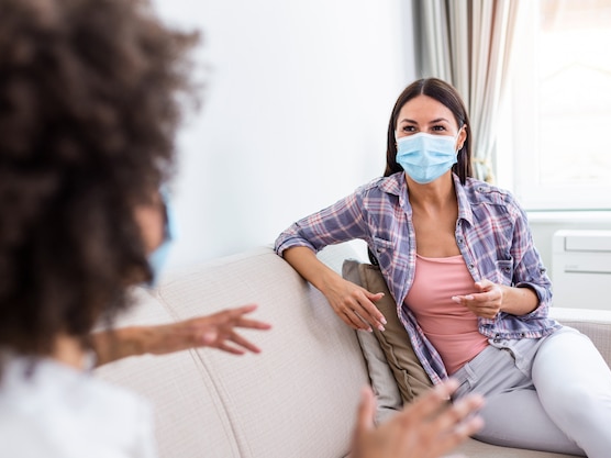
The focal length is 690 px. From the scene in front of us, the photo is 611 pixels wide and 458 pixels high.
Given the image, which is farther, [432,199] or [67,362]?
[432,199]

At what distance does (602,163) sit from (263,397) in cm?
251

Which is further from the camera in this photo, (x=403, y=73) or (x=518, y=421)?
(x=403, y=73)

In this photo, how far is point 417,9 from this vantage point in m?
3.25

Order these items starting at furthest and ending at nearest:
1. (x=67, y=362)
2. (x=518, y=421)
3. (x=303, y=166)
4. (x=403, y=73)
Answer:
(x=403, y=73) → (x=303, y=166) → (x=518, y=421) → (x=67, y=362)

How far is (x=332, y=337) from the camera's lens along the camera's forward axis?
1686 mm

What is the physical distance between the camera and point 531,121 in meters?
3.40

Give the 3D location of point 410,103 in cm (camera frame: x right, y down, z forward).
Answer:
(29, -34, 189)

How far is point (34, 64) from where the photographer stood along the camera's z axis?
538mm

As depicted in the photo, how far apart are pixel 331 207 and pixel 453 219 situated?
0.33 m

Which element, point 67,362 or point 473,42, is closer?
point 67,362

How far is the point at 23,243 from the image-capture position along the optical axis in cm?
54

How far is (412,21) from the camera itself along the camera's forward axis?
323 cm

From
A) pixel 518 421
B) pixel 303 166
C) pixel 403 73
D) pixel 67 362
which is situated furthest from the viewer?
pixel 403 73

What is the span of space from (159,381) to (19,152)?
0.72 m

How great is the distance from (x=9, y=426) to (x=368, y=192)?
141 centimetres

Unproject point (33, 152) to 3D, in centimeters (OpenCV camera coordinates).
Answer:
(-21, -6, 54)

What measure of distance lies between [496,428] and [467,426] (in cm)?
109

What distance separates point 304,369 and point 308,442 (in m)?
0.16

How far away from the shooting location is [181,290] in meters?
1.37

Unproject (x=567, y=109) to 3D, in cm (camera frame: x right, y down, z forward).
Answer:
(126, -57, 334)

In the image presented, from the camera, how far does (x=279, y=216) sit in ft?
6.55

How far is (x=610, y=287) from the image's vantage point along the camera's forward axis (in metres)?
2.87
